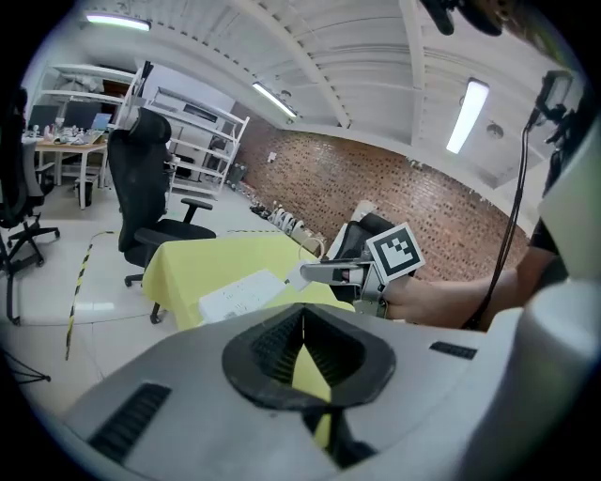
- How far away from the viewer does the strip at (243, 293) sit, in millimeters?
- Close to 299mm.
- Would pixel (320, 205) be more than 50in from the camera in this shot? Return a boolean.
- True
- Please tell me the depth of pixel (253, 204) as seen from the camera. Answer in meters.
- Estimated at 3.896m.
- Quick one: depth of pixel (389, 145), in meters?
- I'd estimate 2.139m.
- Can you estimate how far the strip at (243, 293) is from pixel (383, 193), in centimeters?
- Close to 267.6cm.
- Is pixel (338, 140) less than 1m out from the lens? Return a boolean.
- False
